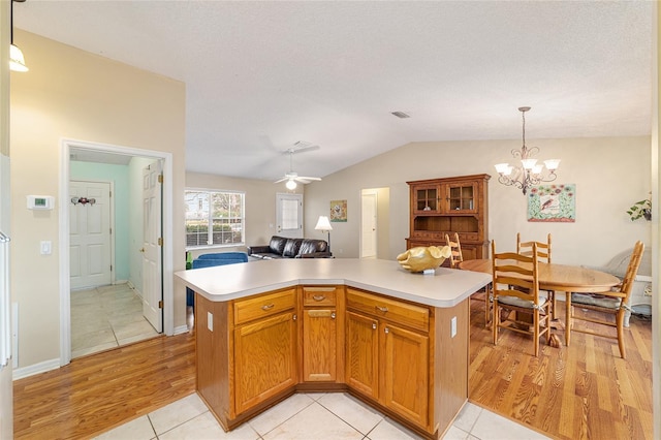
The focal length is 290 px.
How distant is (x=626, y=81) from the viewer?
250 centimetres

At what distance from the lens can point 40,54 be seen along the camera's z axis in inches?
94.1

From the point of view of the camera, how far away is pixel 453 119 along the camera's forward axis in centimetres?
404

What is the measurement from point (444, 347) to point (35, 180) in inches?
134

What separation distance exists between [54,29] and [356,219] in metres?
5.86

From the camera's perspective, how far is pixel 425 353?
1.63 metres

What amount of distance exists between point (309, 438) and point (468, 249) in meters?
4.16

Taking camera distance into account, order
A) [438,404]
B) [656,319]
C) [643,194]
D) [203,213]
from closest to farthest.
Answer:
[656,319], [438,404], [643,194], [203,213]

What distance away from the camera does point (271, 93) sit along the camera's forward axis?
3381mm

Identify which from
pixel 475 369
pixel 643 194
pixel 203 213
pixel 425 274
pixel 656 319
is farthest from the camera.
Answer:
pixel 203 213

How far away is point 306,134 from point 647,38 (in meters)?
3.94

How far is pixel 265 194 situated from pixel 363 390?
20.9 feet

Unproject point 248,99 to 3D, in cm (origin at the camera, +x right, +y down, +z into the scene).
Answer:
(-100, -146, 350)

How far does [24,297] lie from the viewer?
93.8 inches

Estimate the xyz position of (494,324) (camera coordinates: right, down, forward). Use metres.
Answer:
(1.69, 1.08, 2.97)

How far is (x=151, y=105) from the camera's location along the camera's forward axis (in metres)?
2.99

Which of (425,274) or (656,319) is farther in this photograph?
(425,274)

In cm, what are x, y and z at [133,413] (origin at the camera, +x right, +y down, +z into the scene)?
(-132, 130, 193)

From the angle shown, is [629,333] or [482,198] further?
[482,198]

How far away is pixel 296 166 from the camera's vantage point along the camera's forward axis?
22.6 ft

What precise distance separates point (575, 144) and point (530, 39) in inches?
121

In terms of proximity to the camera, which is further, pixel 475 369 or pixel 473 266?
pixel 473 266

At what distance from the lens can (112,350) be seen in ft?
9.20
